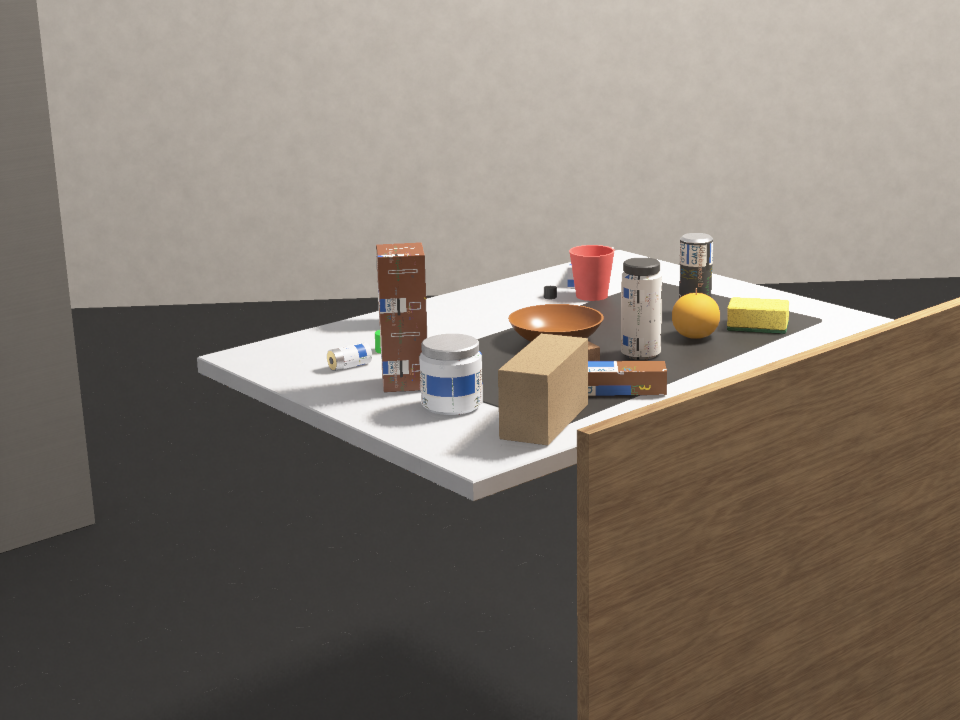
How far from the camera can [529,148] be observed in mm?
5895

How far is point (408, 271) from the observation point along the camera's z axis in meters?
2.182

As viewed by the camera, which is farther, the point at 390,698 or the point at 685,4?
the point at 685,4

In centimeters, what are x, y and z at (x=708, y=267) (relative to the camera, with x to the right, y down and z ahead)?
(37.0, -15.0, 250.9)

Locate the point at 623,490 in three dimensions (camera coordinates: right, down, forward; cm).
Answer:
(16.5, 15.0, 178.0)

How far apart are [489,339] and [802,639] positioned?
0.692 meters

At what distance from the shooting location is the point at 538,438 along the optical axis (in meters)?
2.030

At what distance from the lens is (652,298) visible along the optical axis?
7.593 ft

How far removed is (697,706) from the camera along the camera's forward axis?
1.972 meters

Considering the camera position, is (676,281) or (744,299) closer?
(744,299)

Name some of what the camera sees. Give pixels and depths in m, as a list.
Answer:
- jar (641,308): 2.316 m

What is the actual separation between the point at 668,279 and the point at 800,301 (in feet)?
0.841

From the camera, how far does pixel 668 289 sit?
2702 mm

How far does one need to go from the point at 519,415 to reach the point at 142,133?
4.103 meters

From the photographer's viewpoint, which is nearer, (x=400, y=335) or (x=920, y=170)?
(x=400, y=335)

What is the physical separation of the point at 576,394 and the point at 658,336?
0.278 meters

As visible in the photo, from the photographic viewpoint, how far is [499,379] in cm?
202.5

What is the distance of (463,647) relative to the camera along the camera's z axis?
3438mm
